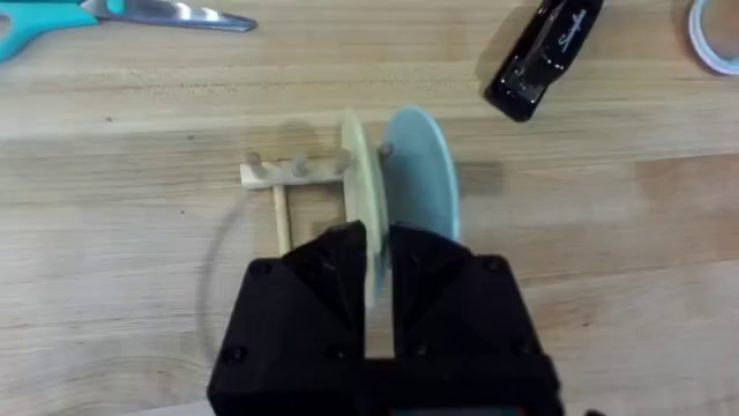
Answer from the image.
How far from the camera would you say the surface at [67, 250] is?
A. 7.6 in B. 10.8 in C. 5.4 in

B. 10.8 in

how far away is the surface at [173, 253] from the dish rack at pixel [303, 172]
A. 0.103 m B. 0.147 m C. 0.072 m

A. 0.103 m

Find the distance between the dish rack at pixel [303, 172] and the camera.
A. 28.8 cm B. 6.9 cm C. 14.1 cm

A. 28.8 cm

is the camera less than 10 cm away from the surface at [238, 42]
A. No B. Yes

A. No

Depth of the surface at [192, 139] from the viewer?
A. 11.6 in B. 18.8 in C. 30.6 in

A. 11.6 in

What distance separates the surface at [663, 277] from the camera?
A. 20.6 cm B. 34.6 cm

B. 34.6 cm

